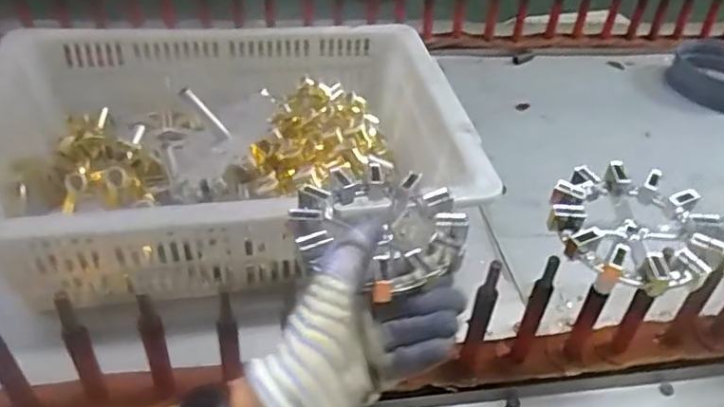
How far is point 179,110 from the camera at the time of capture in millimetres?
801

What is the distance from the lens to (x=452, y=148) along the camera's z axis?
27.11 inches

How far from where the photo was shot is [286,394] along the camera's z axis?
0.360 metres

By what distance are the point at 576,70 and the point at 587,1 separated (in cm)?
12.1

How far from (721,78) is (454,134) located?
1.954 feet

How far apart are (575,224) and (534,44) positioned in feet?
2.261

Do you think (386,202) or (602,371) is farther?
(602,371)

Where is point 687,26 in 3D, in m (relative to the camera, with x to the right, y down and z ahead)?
(0.588, -0.320, 1.135)

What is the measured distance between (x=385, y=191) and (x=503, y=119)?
49.7 centimetres

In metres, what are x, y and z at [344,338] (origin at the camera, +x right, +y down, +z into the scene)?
(-0.010, 0.080, 0.372)

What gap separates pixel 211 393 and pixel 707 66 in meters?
1.008

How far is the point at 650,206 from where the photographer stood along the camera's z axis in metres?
0.502

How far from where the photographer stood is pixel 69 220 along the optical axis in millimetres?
505

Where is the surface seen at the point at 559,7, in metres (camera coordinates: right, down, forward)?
(0.333, -0.330, 1.065)

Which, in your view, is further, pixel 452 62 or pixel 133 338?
pixel 452 62

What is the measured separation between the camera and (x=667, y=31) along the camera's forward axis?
1130 mm

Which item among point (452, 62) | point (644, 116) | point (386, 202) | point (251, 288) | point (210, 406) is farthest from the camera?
point (452, 62)

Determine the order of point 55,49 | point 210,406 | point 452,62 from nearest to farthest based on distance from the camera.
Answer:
point 210,406 < point 55,49 < point 452,62

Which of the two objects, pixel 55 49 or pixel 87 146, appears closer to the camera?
pixel 87 146

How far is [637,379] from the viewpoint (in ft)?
1.896

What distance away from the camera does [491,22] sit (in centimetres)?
105.9

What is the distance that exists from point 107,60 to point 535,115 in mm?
595

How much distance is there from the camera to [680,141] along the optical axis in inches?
36.76
